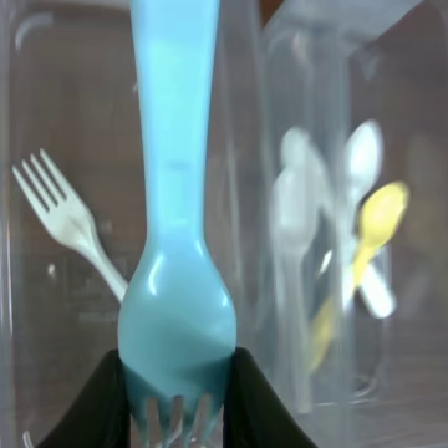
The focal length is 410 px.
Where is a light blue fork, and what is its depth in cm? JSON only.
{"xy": [177, 321], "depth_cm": 8.4}
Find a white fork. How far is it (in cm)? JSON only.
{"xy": [61, 210], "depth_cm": 24.5}
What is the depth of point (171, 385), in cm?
8.4
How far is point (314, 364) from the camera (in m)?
0.281
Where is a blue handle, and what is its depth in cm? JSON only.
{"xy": [174, 24], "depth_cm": 8.3}
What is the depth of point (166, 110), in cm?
8.3
